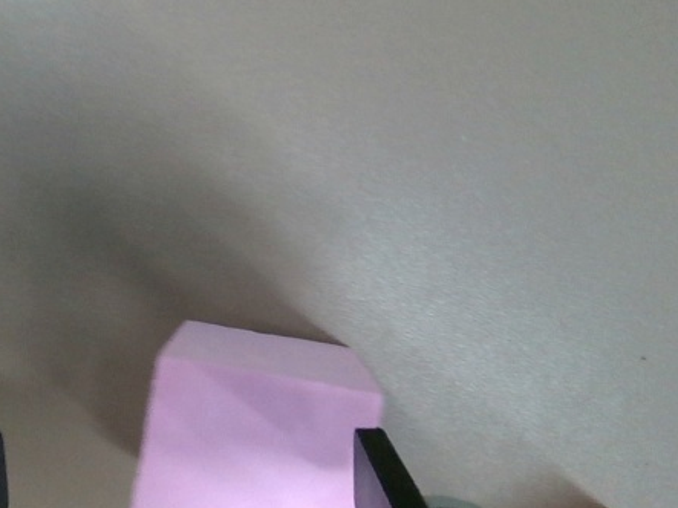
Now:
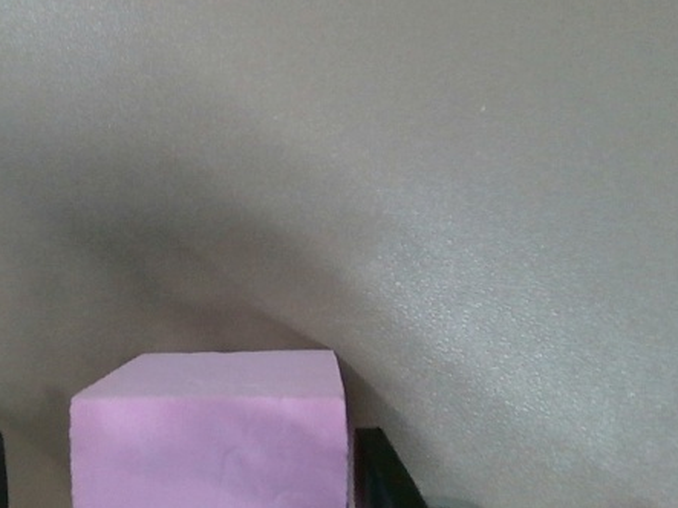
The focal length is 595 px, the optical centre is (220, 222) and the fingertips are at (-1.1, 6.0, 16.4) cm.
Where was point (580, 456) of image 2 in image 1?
[510, 429]
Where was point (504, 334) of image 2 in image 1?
[461, 327]
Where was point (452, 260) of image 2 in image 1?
[425, 263]
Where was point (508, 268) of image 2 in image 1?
[470, 273]
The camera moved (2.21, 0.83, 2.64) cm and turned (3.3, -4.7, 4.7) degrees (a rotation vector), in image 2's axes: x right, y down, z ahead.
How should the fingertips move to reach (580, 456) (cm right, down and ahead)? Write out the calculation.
Same point in image 1: (510, 429)
Lens distortion: small
With the camera's turn undone = (510, 429) rotated by (-3.3, 4.7, -4.7) degrees = (599, 451)
Parallax in x = 599 - 580 = 19 px
Pixels from centre = 599 - 220 = 379 px
Depth = (focal length · move right - pixels from centre · move ahead) / parallax = (595 · 2.21 - 379 · 2.64) / 19 = (1314.95 - 1000.56) / 19 = 314.39 / 19 = 16.5 cm
Right of the camera ≈ 10.1 cm
Down from the camera ≈ 6.6 cm
From the fingertips = (right, down, depth) - fingertips = (10.1, 6.6, 16.5) - (-1.1, 6.0, 16.4) = (11.2, 0.6, 0.1) cm
Would closing now pinch that exact spot? no
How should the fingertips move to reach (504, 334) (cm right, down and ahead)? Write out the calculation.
Same point in image 1: (461, 327)
Lens distortion: small
With the camera's turn undone = (461, 327) rotated by (-3.3, 4.7, -4.7) degrees = (533, 344)
Parallax in x = 533 - 504 = 29 px
Pixels from centre = 533 - 220 = 313 px
Depth = (focal length · move right - pixels from centre · move ahead) / parallax = (595 · 2.21 - 313 · 2.64) / 29 = (1314.95 - 826.32) / 29 = 488.63 / 29 = 16.8 cm
Right of the camera = (x - centre x) · depth / focal length = (504 - 220) · 16.8 / 595 = 8.0 cm
Down from the camera = (y - centre y) · depth / focal length = (334 - 222) · 16.8 / 595 = 3.2 cm
From the fingertips = (right, down, depth) - fingertips = (8.0, 3.2, 16.8) - (-1.1, 6.0, 16.4) = (9.1, -2.8, 0.4) cm
Would closing now pinch that exact spot? no
